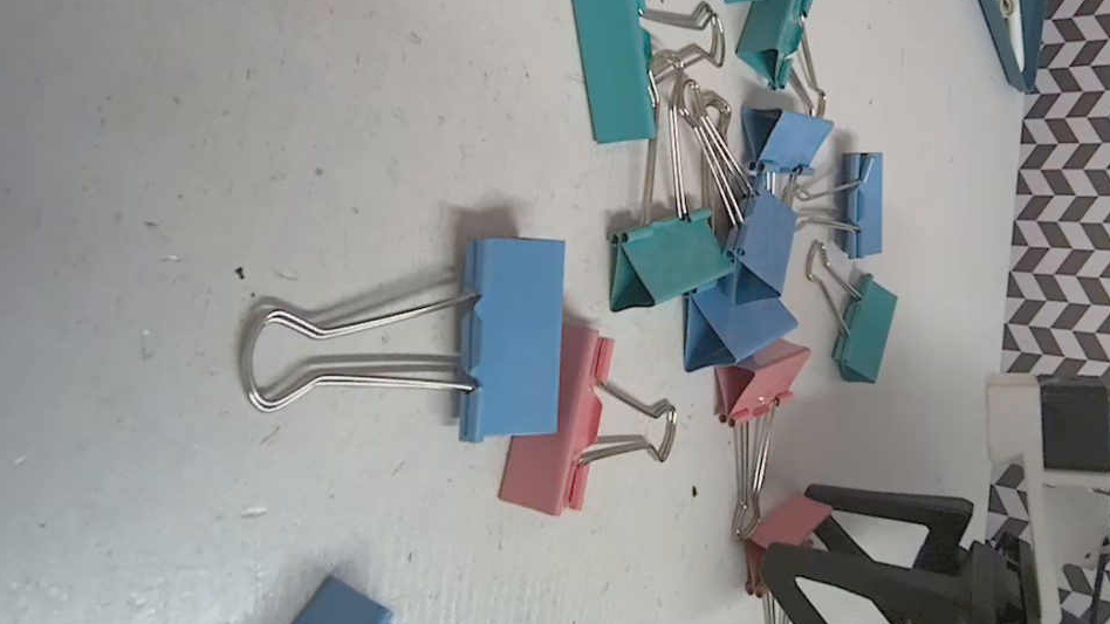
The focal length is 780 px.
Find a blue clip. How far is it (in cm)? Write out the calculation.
Location: (515, 269)
Endpoints: (460, 338), (561, 341)
Apparent size = √((561 − 460)² + (341 − 338)²) = 101 px
True size ≈ 2.8 cm
Distance = focal length × true size ÷ apparent size = 780 × 2.8 ÷ 101 = 21.6 cm
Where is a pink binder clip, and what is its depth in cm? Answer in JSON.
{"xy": [546, 465], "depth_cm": 23.1}
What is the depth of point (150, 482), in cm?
15.5
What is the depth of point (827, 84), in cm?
40.5
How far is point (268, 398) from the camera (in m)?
0.171
